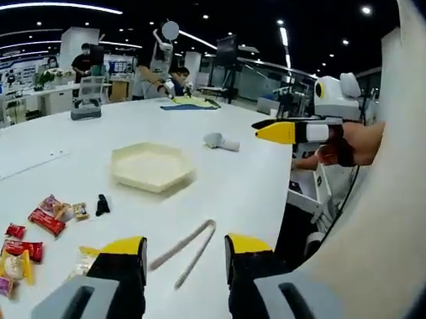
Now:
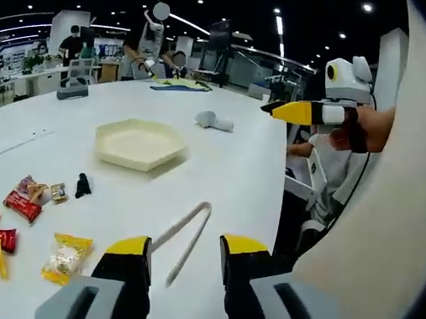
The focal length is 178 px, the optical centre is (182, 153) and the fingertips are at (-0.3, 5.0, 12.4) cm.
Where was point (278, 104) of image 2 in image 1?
[265, 124]
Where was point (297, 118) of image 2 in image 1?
[280, 138]
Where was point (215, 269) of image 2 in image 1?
[220, 275]
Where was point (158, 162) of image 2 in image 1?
[169, 184]
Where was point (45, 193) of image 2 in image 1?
[68, 211]
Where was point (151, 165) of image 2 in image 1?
[163, 187]
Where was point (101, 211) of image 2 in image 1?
[119, 227]
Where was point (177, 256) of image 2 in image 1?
[184, 265]
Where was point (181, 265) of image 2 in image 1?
[187, 273]
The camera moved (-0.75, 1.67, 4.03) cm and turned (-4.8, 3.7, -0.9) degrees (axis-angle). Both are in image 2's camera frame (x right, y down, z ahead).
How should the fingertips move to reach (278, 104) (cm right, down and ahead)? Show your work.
Match in image 1: (265, 124)
Lens distortion: too large to triangulate
Depth by eye ≈ 19.4 cm
Right of the camera ≈ 12.0 cm
Down from the camera ≈ -6.2 cm
From the fingertips = (right, down, depth) - fingertips = (12.0, -6.2, 19.4) - (-0.3, 5.0, 12.4) = (12.3, -11.2, 7.0) cm
If I closed now, would that point be between the fingertips? no
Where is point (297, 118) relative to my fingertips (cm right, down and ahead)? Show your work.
Match in image 1: (280, 138)
Lens distortion: too large to triangulate
Depth by eye ≈ 17.2 cm
Right of the camera ≈ 13.2 cm
Down from the camera ≈ -4.0 cm
From the fingertips = (right, down, depth) - fingertips = (13.2, -4.0, 17.2) - (-0.3, 5.0, 12.4) = (13.5, -9.0, 4.8) cm
If I closed now, would that point be between the fingertips? no
